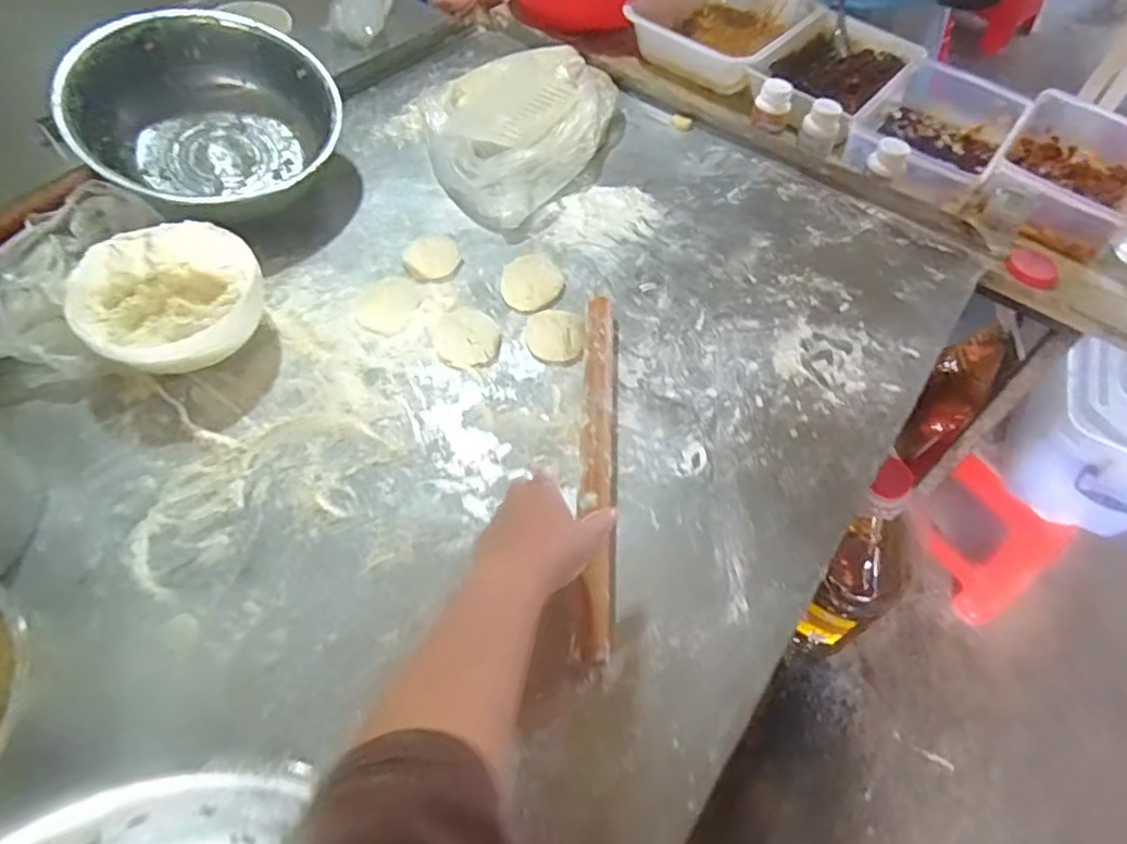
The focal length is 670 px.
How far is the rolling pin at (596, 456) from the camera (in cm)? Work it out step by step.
Edges: (600, 295), (593, 664)
Real size: about 34.9 cm
Apparent size = sqrt((600 - 593)^2 + (664 - 295)^2) = 369 px
Distance from the camera = focal length * real size / apparent size = 670 * 34.9 / 369 = 63.4 cm
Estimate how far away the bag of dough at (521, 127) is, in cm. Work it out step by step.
Edges: (450, 198), (605, 73)
Real size: about 27.2 cm
Apparent size = sqrt((605 - 450)^2 + (198 - 73)^2) = 199 px
Distance from the camera = focal length * real size / apparent size = 670 * 27.2 / 199 = 91.6 cm
